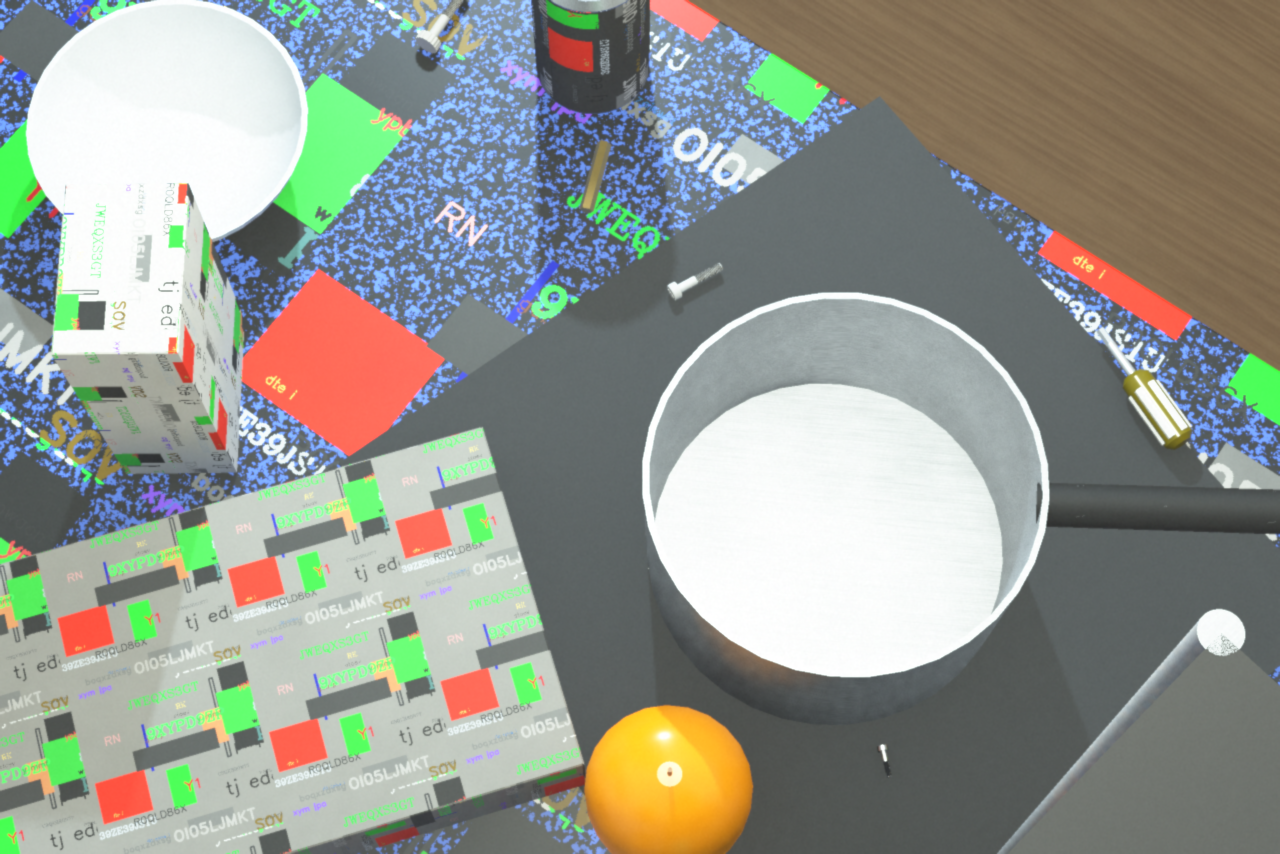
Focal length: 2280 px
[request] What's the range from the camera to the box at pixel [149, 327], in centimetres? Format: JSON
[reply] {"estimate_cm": 109}
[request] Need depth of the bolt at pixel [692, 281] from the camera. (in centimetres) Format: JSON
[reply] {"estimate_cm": 127}
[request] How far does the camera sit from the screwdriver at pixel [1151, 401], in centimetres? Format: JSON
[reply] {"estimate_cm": 124}
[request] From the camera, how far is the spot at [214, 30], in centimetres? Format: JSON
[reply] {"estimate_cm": 130}
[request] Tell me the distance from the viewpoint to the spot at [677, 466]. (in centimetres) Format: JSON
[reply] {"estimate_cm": 124}
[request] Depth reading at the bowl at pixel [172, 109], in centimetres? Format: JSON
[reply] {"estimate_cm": 132}
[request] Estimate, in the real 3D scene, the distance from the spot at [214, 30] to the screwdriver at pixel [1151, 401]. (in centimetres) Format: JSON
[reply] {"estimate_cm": 57}
